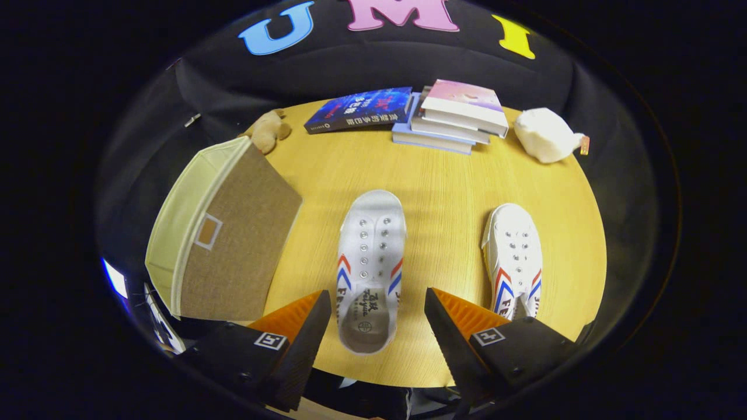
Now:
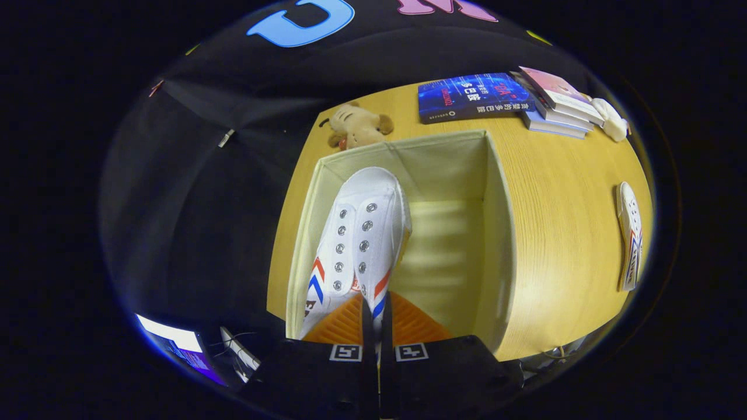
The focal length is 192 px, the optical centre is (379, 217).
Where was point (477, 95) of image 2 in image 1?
[354, 109]
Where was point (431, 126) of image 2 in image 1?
[312, 136]
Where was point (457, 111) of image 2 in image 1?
[331, 123]
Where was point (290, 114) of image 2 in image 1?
[245, 109]
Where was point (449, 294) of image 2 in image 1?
hidden
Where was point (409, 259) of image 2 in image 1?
hidden
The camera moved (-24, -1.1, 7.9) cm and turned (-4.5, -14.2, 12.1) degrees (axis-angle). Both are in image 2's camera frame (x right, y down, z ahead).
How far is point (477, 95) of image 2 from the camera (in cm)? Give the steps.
Match in image 1: (354, 109)
Lens distortion: too large to triangulate
Estimated depth ≈ 28.9 cm
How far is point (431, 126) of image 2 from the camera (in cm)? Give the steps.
Match in image 1: (312, 136)
Lens distortion: too large to triangulate
Estimated depth ≈ 38.3 cm
